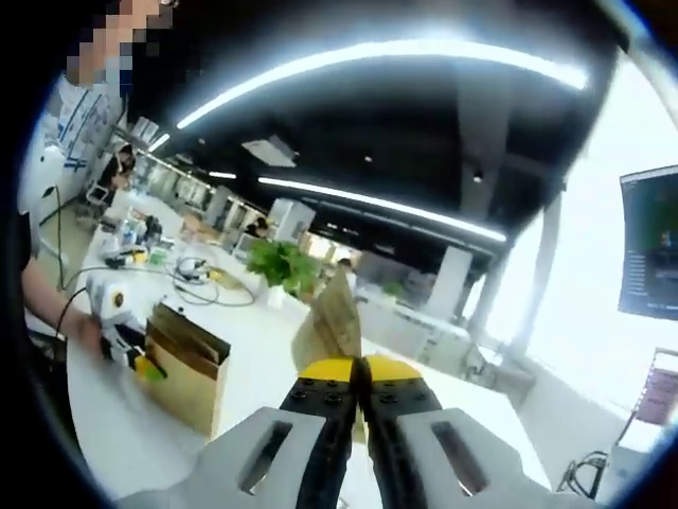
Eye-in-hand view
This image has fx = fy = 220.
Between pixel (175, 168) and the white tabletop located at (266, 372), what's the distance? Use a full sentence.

Between pixel (175, 168) and the white tabletop located at (266, 372), the distance is 262.7 inches.

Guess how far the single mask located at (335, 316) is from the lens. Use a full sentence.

From where the picture was taken, the single mask located at (335, 316) is about 5.0 inches away.

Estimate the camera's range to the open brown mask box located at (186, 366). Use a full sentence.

From the viewpoint of this photo, the open brown mask box located at (186, 366) is 7.5 inches away.

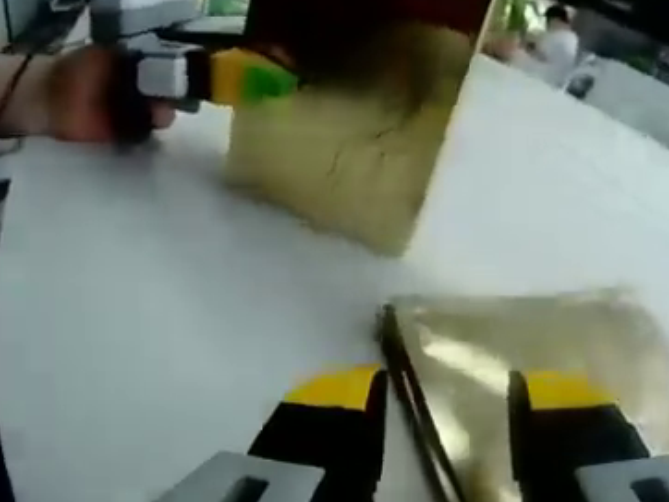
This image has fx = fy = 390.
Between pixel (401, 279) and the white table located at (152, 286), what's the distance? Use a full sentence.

Between pixel (401, 279) and the white table located at (152, 286), the distance is 5.2 inches.

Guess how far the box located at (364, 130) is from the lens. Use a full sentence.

From where the picture was taken, the box located at (364, 130) is about 7.6 inches away.

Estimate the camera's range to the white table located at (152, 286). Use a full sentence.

From the viewpoint of this photo, the white table located at (152, 286) is 7.0 inches away.

